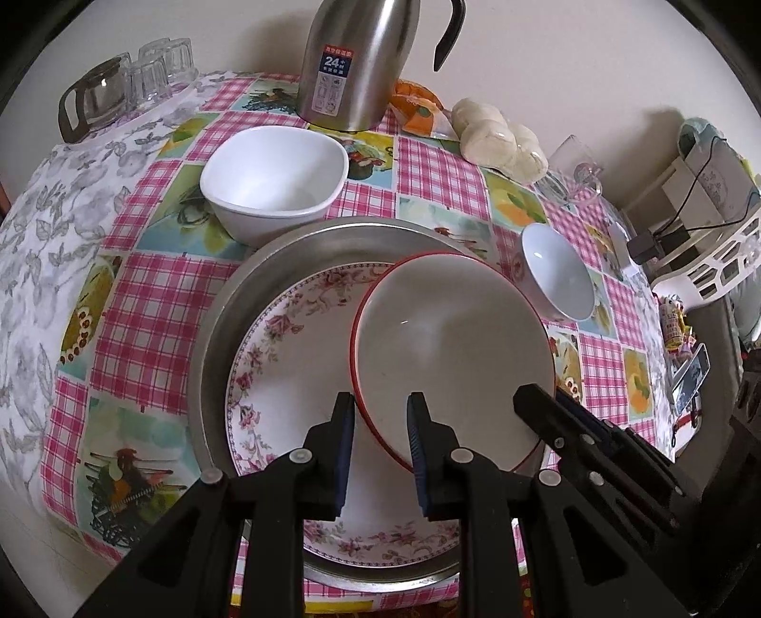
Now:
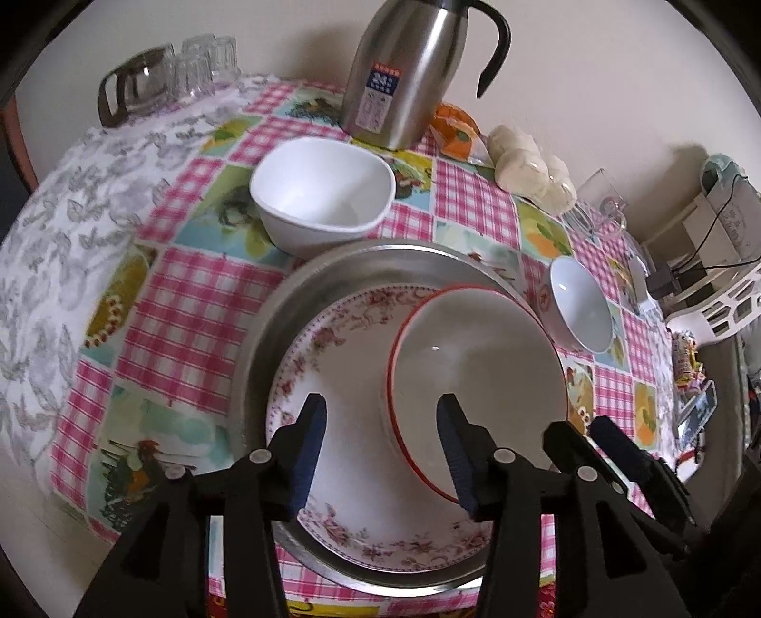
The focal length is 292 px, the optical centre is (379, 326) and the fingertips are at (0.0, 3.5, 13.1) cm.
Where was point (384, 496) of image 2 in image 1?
[359, 486]
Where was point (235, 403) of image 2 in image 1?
[192, 401]
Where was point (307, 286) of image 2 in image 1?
[258, 274]
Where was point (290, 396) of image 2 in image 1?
[249, 390]
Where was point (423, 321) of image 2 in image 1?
[383, 297]
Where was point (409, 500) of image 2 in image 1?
[387, 489]
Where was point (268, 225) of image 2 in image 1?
[223, 218]
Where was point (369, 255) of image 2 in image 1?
[322, 236]
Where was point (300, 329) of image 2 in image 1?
[254, 319]
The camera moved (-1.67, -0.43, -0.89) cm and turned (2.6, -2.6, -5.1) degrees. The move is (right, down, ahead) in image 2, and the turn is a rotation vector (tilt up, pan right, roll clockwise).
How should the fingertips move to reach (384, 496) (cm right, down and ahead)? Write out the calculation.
Match in image 1: (359, 486)
Lens distortion: too large to triangulate
Depth ≈ 15.6 cm
Right of the camera ≈ 0.3 cm
Down from the camera ≈ 10.3 cm
From the fingertips = (right, down, depth) - fingertips = (0.3, 10.3, 15.6) - (0.0, 3.5, 13.1) = (0.3, 6.8, 2.5) cm
Would closing now pinch that exact spot? no
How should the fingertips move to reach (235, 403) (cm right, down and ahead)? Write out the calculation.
Match in image 1: (192, 401)
Lens distortion: too large to triangulate
Depth ≈ 13.0 cm
Right of the camera ≈ -7.2 cm
Down from the camera ≈ 3.8 cm
From the fingertips = (right, down, depth) - fingertips = (-7.2, 3.8, 13.0) - (0.0, 3.5, 13.1) = (-7.2, 0.3, -0.1) cm
Would closing now pinch that exact spot? no
